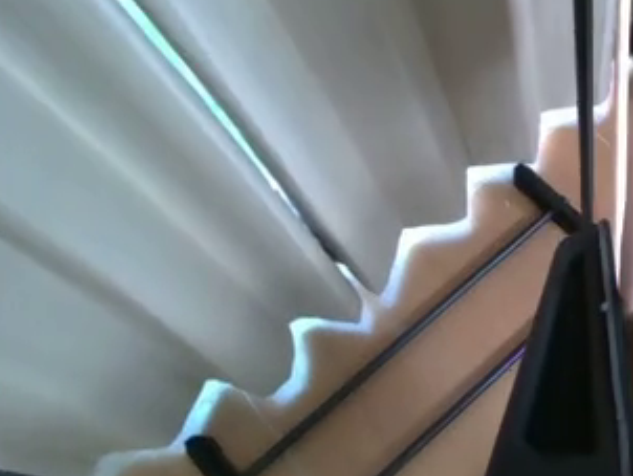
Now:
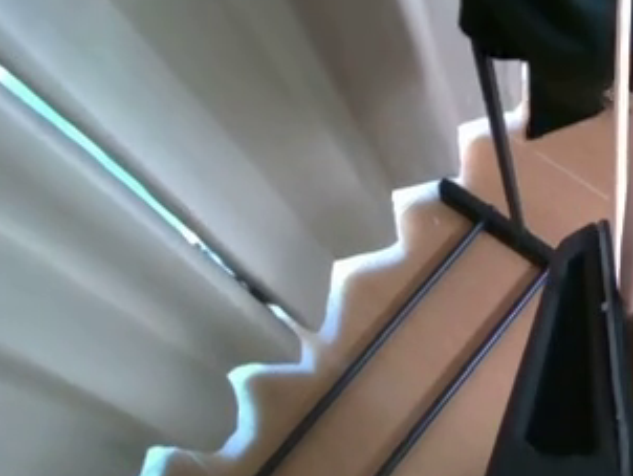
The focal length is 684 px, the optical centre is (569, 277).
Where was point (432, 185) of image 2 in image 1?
[507, 167]
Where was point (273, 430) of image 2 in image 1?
[323, 384]
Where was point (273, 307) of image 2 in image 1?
[340, 265]
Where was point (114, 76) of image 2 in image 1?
[232, 27]
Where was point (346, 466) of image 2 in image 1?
[387, 429]
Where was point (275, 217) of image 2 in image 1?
[357, 179]
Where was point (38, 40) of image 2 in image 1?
out of view
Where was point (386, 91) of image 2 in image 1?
[481, 71]
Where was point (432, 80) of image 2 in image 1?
[527, 66]
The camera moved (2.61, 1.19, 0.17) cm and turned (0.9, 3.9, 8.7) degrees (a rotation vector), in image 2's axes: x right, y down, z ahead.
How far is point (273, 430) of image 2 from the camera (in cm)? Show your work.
Same point in image 1: (323, 384)
Lens distortion: small
Corrected for the turn = (323, 384) rotated by (-0.9, -3.9, -8.7) degrees = (289, 439)
Shift in x = 289 - 273 = 16 px
Pixels from centre = 289 - 569 = -280 px
Depth = (focal length · move right - pixels from centre · move ahead) / shift = (684 · 2.61 - (-280) · 0.17) / 16 = (1785.24 - (-47.6)) / 16 = 1832.84 / 16 = 114.6 cm
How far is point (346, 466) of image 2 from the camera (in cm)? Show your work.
Same point in image 1: (387, 429)
Lens distortion: small
Corrected for the turn = (387, 429) rotated by (-0.9, -3.9, -8.7) degrees = (362, 473)
Shift in x = 362 - 346 = 16 px
Pixels from centre = 362 - 569 = -207 px
Depth = (focal length · move right - pixels from centre · move ahead) / shift = (684 · 2.61 - (-207) · 0.17) / 16 = (1785.24 - (-35.19)) / 16 = 1820.43 / 16 = 113.8 cm
